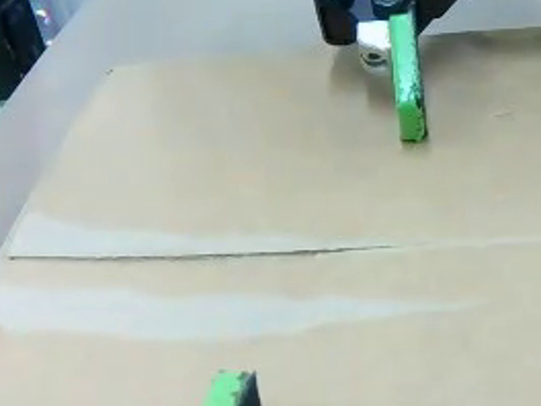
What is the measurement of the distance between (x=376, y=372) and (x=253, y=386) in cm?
4.4

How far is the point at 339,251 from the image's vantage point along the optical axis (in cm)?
20.7

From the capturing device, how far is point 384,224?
213 mm

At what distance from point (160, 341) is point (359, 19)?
135 millimetres

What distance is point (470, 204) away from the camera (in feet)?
0.692

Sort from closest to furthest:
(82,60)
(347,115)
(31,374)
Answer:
(31,374)
(347,115)
(82,60)

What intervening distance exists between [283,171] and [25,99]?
1.198 ft

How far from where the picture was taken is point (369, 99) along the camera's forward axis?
0.873ft

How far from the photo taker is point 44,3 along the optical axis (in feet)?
7.034

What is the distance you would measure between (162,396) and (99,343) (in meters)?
0.027

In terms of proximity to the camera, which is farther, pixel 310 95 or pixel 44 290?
pixel 310 95

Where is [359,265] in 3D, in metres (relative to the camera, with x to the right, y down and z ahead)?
(0.024, 0.017, 0.201)

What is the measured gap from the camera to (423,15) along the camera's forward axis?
0.852ft

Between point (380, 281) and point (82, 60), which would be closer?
point (380, 281)

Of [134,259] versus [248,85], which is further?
[248,85]

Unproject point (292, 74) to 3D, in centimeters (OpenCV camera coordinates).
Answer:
(0.8, -5.1, 29.3)

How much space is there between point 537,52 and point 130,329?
18.6 cm

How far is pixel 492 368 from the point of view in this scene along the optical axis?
0.534 feet

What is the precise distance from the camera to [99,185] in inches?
10.04

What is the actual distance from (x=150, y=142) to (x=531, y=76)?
0.143 m

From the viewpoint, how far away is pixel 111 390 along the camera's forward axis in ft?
0.561

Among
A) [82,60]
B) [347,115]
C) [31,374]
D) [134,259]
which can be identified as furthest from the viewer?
[82,60]

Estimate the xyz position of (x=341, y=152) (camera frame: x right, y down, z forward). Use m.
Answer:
(0.023, -0.017, 0.245)
